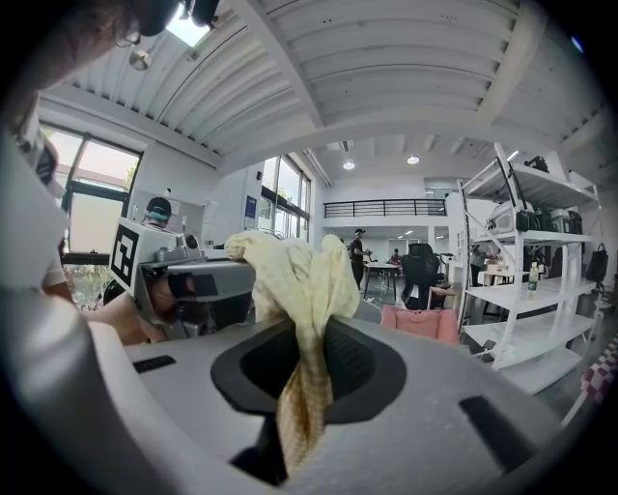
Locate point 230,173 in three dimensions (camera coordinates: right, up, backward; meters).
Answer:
(-1.472, 1.288, -2.363)

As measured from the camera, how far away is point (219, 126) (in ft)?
4.881

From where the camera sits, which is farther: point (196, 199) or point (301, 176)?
point (301, 176)

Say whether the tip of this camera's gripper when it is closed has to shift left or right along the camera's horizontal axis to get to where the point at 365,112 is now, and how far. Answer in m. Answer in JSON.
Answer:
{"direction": "right", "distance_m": 0.623}

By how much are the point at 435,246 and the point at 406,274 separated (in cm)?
607.0

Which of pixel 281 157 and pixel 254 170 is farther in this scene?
pixel 281 157

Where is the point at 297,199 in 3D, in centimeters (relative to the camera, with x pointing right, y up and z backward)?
(-48.9, 181.5, -595.6)

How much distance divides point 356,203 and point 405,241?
324.6 centimetres

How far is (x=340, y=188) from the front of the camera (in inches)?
295.97

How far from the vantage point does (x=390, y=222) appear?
6511 mm

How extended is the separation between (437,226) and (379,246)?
3.057 metres

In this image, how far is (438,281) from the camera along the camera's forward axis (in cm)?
443.9

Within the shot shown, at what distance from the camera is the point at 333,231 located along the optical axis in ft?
26.229

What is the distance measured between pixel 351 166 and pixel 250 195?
205.80 inches

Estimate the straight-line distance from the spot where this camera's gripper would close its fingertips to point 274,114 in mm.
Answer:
2147

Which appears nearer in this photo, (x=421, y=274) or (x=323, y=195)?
(x=421, y=274)

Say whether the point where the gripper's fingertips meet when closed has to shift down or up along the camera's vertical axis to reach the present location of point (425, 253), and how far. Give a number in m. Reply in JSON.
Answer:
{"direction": "down", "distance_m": 0.079}

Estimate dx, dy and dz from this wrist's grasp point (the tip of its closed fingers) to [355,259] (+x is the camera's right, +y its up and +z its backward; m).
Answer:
(1.309, -0.417, -3.865)

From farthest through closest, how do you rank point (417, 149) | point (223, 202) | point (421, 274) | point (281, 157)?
point (417, 149) > point (281, 157) > point (223, 202) > point (421, 274)

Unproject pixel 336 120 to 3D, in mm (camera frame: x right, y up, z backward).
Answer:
(308, 1398, -1360)

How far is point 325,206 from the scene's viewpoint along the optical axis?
785.8cm

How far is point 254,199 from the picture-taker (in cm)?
322.5

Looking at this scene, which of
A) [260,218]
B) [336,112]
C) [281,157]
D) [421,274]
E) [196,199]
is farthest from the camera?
[281,157]

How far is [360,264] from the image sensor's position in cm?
396.5

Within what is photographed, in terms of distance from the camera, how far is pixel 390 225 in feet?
21.305

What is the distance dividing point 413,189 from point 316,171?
4.924m

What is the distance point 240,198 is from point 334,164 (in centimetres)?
607.0
